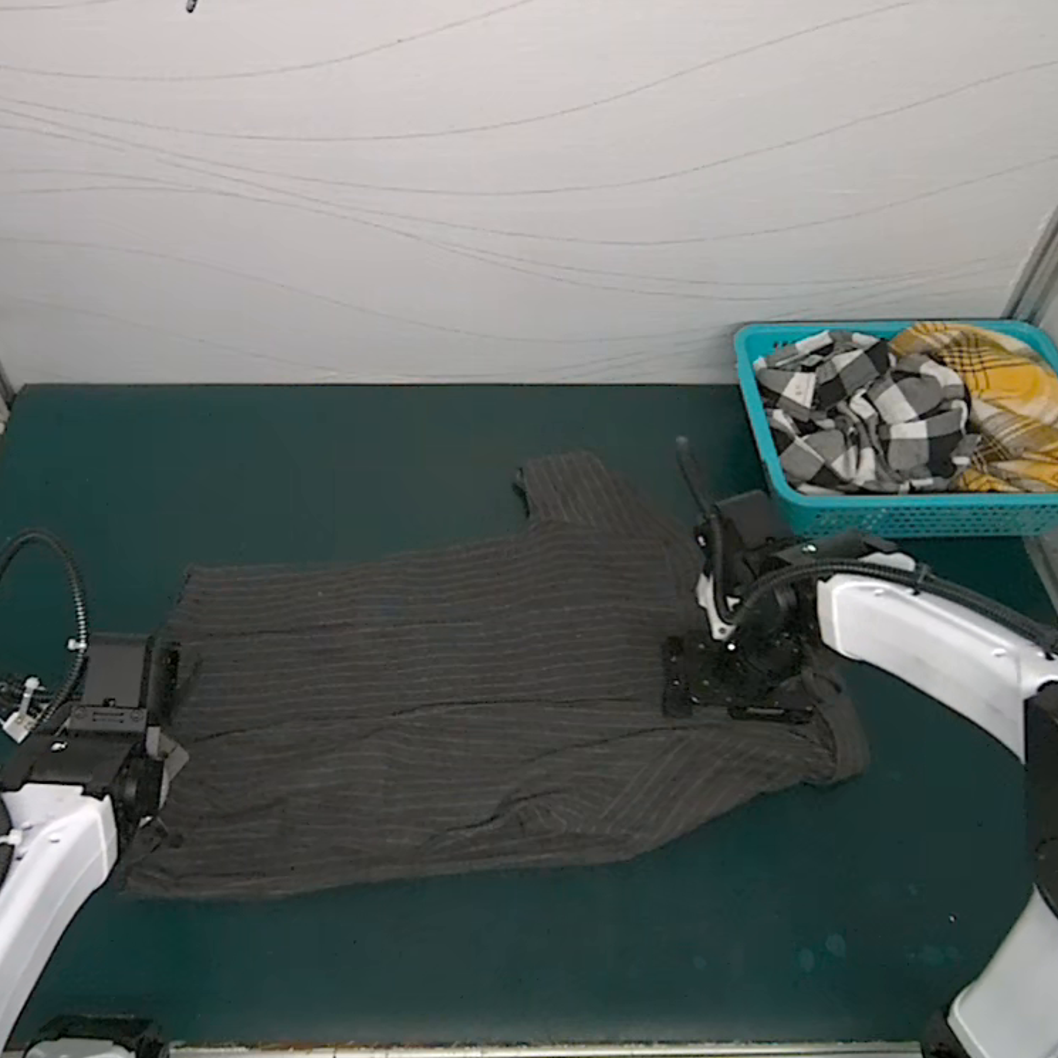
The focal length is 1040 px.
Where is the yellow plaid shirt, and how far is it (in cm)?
(1027, 431), 105.3 cm
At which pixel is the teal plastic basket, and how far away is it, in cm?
(967, 428), 105.4 cm
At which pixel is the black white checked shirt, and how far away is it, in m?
(849, 412), 1.118 m
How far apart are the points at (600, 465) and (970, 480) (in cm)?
38.3
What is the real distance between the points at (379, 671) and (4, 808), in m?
0.47
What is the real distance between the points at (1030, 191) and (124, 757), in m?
1.02
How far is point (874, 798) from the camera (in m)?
0.92
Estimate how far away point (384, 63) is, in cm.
95.6
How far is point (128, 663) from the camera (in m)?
0.69
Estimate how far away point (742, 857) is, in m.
0.90
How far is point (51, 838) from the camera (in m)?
0.55
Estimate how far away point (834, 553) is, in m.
0.69
